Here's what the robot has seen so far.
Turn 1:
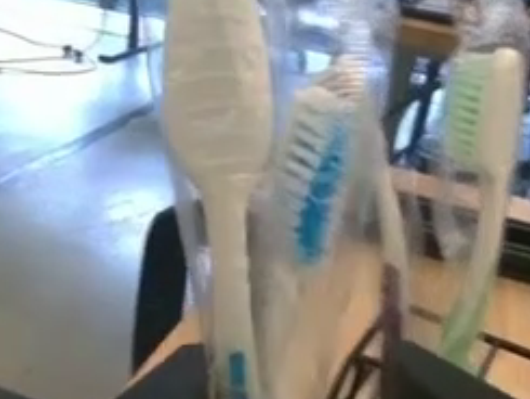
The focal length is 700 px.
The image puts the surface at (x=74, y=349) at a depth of 173 centimeters.
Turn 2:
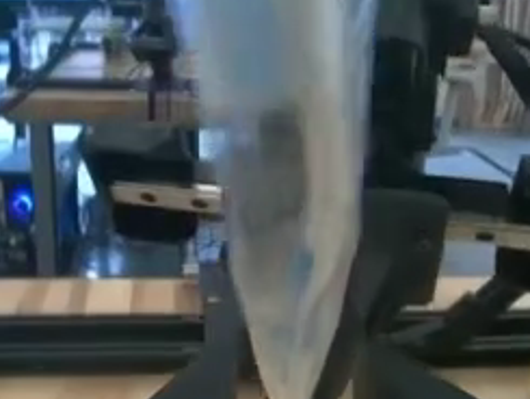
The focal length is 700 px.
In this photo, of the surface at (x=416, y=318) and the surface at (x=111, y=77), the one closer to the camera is the surface at (x=416, y=318).
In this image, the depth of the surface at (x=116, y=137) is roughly 25 centimeters.
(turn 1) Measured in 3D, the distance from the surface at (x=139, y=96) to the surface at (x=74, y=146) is 88 centimeters.
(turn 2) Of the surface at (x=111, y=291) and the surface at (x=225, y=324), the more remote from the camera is the surface at (x=111, y=291).
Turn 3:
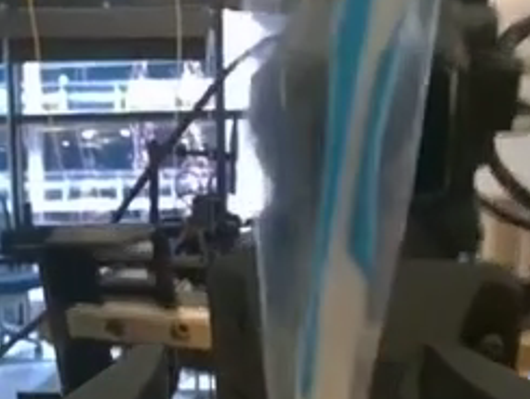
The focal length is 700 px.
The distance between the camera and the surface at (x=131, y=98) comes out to 456 centimeters.
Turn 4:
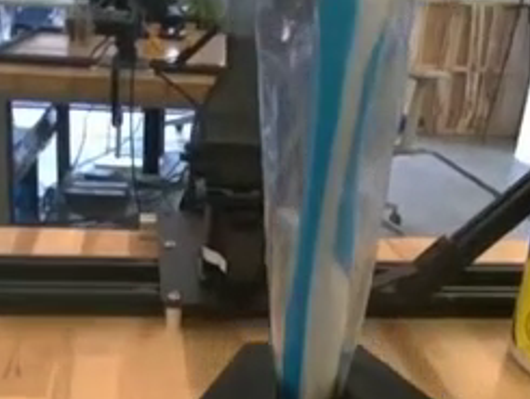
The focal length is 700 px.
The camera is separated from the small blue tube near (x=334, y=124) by 8 centimeters.
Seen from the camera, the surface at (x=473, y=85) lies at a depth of 508 centimeters.
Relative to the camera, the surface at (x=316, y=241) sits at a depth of 9 centimeters.
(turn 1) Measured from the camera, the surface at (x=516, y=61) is 17 centimeters away.
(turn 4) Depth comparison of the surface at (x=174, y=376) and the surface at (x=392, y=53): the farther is the surface at (x=174, y=376).
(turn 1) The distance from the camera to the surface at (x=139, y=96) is 383 centimeters.
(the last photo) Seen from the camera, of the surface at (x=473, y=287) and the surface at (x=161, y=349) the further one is the surface at (x=473, y=287).
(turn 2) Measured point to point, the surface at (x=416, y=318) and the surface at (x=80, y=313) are 32 centimeters apart.
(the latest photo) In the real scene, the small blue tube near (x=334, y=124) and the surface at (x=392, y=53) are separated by 1 centimeter, point to point.
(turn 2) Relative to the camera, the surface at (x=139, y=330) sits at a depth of 62 centimeters.
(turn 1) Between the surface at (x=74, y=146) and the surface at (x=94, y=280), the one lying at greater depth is the surface at (x=74, y=146).
